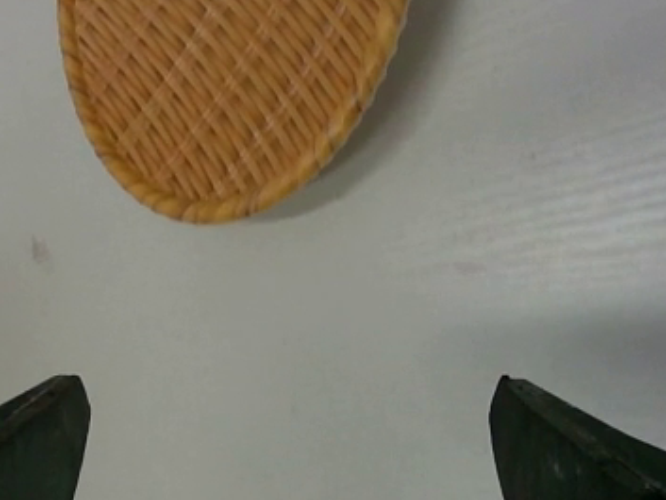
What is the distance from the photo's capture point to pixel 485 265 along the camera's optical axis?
222 mm

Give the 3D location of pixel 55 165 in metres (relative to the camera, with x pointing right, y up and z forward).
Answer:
(-0.137, 0.042, 0.362)

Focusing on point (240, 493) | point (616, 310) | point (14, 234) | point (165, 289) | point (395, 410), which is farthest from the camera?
point (14, 234)

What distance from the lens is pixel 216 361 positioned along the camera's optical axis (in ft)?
0.976

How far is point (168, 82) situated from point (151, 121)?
0.017 meters

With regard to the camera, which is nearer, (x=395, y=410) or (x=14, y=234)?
(x=395, y=410)

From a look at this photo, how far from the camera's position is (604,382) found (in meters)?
0.202

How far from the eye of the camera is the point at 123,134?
0.974 ft

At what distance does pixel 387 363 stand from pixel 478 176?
0.068 meters

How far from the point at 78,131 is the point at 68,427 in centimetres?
24.2

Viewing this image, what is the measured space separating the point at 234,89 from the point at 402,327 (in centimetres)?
10.3

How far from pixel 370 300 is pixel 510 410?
112 mm

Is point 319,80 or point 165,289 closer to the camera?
point 319,80

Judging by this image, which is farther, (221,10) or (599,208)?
(221,10)

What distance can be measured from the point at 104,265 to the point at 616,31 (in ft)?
0.784

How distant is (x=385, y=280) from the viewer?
244mm

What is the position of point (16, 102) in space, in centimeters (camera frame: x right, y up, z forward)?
(-16.6, 7.7, 38.1)

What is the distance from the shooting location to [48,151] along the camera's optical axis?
0.366 meters

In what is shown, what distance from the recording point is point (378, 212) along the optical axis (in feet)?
0.802

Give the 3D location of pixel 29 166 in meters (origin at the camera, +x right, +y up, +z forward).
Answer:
(-0.158, 0.043, 0.378)

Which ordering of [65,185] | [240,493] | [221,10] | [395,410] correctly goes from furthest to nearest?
[65,185] → [240,493] → [221,10] → [395,410]

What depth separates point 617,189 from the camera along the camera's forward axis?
0.648 ft

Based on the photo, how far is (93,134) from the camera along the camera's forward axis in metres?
0.301
